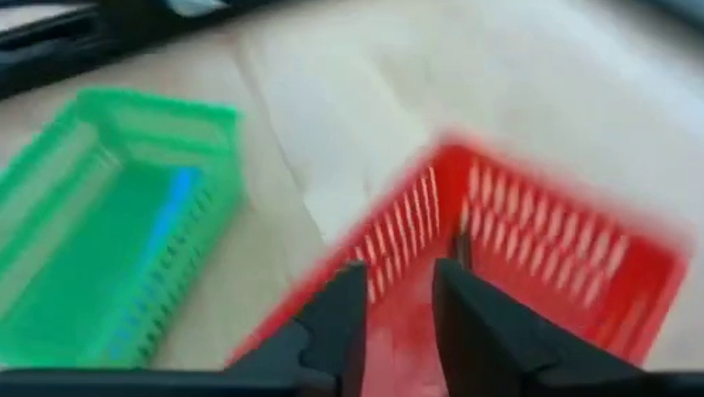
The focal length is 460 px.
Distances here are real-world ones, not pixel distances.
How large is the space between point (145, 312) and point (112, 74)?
0.774ft

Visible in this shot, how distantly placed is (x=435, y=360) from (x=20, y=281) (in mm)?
218

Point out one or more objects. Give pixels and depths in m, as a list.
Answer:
- green basket (51, 210): 0.253 m

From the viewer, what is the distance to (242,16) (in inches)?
15.42

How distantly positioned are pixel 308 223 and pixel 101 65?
9.28 inches

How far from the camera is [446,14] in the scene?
377 mm

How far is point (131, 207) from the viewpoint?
27.5 centimetres

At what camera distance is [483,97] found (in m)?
0.317

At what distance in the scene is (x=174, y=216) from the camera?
8.53 inches

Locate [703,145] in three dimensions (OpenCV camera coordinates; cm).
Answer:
(21.4, -3.2, 27.8)

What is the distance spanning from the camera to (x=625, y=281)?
0.206 meters

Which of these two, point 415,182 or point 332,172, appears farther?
point 332,172

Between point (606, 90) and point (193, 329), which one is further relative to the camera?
point (606, 90)

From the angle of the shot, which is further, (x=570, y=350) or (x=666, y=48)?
(x=666, y=48)

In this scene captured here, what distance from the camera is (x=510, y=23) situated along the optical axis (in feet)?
1.195

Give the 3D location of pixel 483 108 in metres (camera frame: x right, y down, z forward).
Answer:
(0.089, -0.061, 0.310)

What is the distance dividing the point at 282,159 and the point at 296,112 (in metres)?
0.043

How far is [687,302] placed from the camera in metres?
0.222
